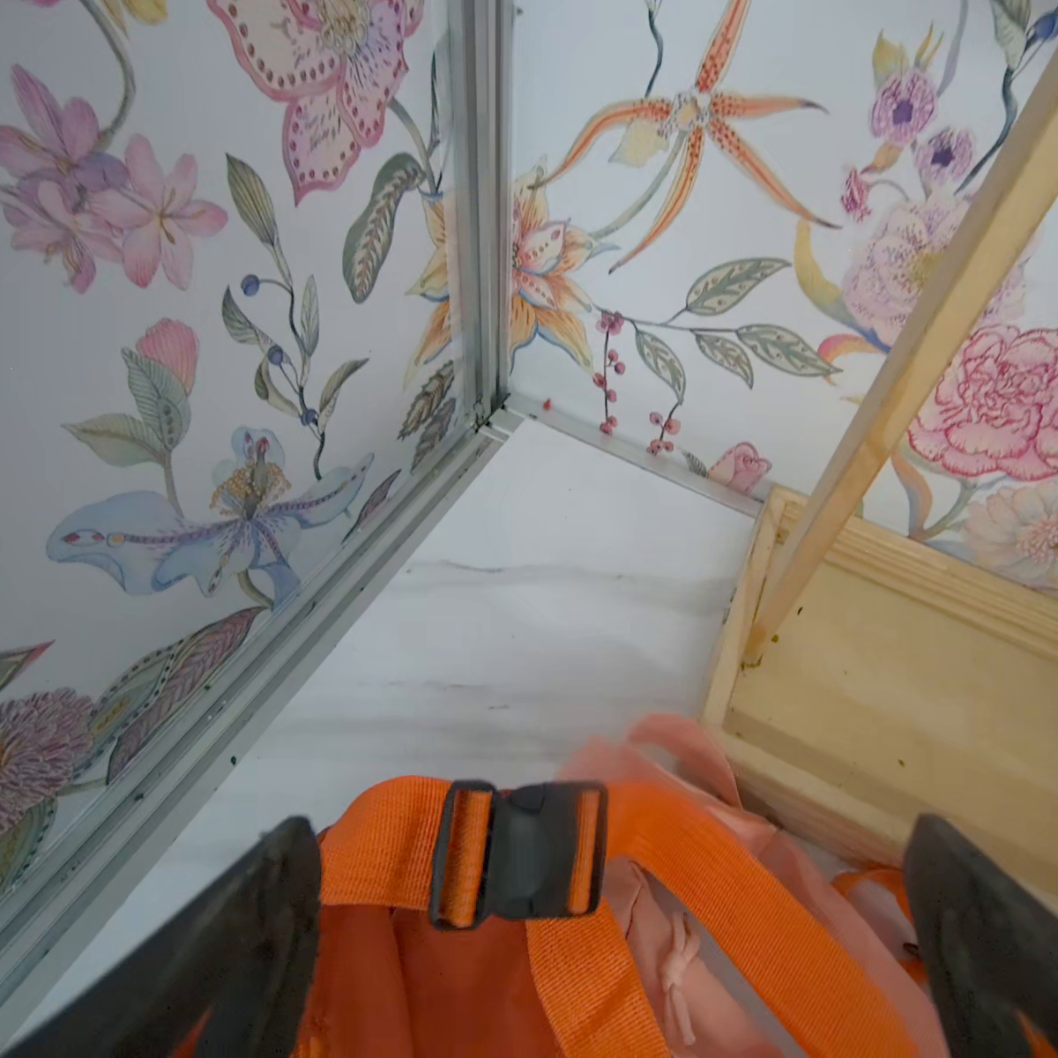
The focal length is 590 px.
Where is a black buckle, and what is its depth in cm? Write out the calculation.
Location: (516, 853)
Edges: (432, 856), (605, 857)
Size in the image = sqrt((605 - 432)^2 + (857 - 856)^2) = 173 px
Physical size ≈ 6.1 cm
Distance from the camera = focal length * physical size / size in the image = 590 * 6.1 / 173 = 20.8 cm
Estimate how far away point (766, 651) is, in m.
0.46
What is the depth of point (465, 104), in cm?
43.6
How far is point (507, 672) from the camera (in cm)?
42.3
